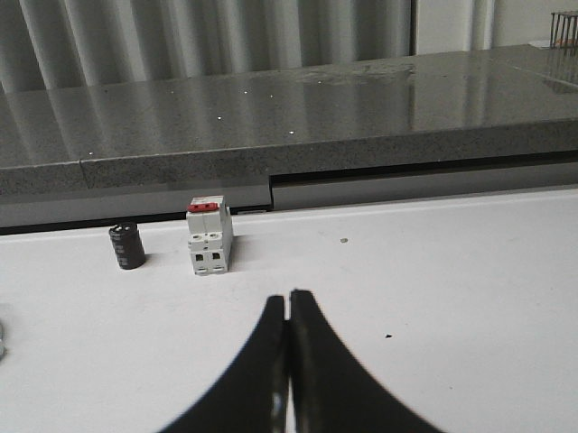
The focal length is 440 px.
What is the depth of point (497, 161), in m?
0.581
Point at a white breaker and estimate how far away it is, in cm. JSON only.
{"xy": [209, 221], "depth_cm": 46.5}
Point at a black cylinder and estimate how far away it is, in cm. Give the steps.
Pixel: (125, 238)
Edge pixels: (121, 224), (134, 268)
Size in pixels = √((134 − 121)² + (268 − 224)²) = 46 px
Actual size ≈ 5.2 cm
Depth = focal length × actual size ÷ size in pixels = 440 × 5.2 ÷ 46 = 49.7 cm
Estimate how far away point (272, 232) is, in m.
0.548
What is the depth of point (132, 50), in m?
1.051
